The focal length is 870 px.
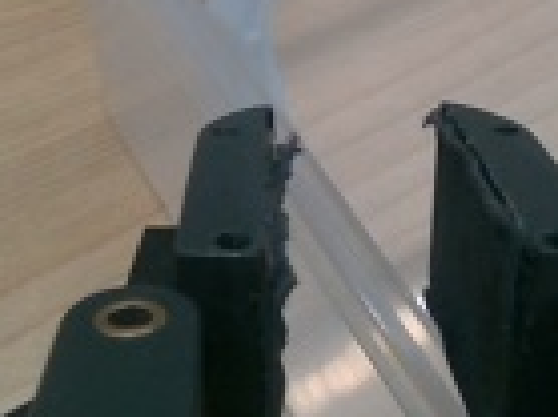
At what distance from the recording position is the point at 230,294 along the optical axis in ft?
0.255

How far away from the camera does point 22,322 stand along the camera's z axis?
0.201 meters

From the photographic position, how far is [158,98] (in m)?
0.220

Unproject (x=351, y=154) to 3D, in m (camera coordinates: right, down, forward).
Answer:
(0.019, -0.014, 0.227)

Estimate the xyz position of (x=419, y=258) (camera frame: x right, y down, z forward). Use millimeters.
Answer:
(34, 12, 215)

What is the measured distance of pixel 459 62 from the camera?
244mm

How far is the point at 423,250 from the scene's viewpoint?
0.216 m

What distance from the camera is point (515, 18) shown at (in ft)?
0.830

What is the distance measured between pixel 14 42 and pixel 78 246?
2.62 inches

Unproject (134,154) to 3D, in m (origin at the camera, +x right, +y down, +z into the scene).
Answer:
(-0.037, -0.014, 0.222)

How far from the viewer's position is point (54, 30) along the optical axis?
0.240 metres

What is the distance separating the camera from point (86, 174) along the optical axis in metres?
0.220

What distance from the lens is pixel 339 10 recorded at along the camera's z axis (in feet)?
0.819
